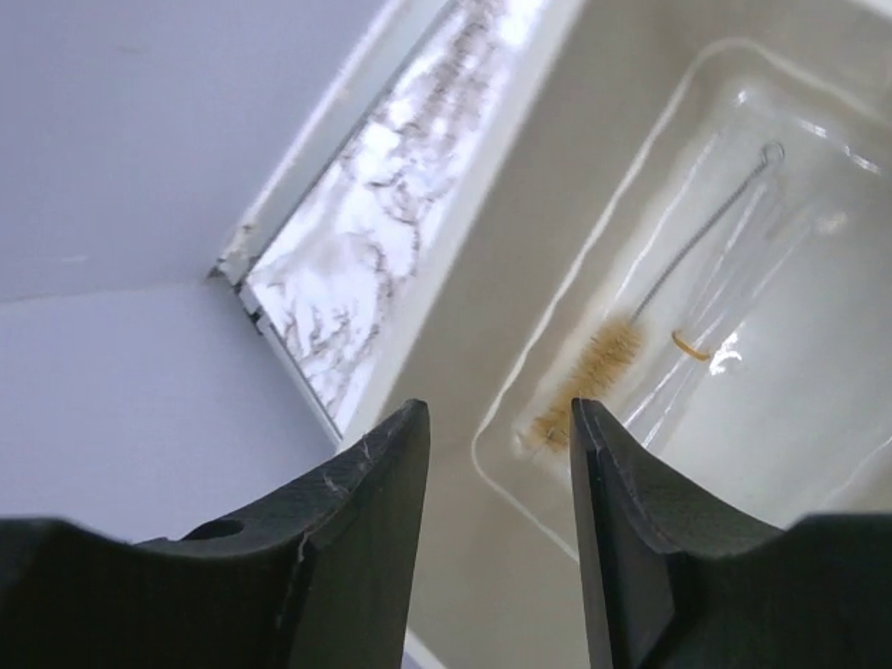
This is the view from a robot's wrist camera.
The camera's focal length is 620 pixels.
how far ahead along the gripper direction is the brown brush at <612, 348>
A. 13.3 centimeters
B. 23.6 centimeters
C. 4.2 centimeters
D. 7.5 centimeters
A. 13.3 centimeters
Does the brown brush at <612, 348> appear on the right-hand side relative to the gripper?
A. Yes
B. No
A. Yes
